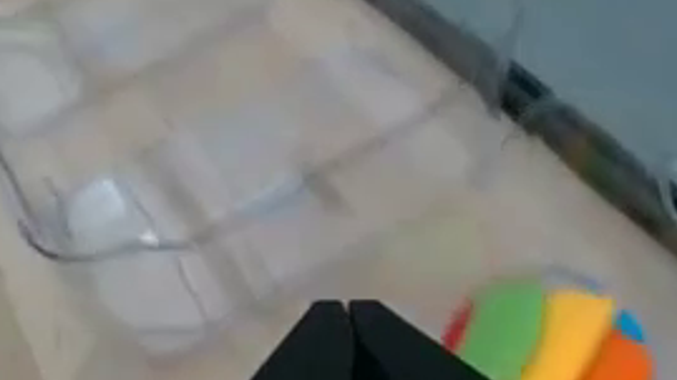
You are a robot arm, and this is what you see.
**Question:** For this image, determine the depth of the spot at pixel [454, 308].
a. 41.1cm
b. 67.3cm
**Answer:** a

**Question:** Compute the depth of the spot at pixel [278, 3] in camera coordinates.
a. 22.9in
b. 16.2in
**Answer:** a

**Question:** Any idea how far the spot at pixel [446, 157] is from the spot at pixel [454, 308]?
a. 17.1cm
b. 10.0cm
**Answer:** b

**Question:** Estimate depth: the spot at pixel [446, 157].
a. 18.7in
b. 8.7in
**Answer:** a

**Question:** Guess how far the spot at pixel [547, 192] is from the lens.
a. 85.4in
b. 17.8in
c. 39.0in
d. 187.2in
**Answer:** b

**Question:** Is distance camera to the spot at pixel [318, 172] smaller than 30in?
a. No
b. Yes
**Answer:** b

